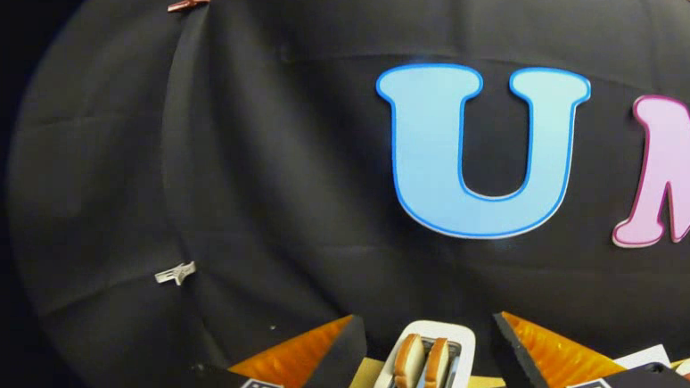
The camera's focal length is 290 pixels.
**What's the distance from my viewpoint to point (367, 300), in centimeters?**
49.9cm

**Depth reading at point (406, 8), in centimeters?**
34.7cm

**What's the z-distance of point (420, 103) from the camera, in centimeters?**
37.5cm

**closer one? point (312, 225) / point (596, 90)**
Point (596, 90)

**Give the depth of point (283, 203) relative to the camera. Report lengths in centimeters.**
51.3cm

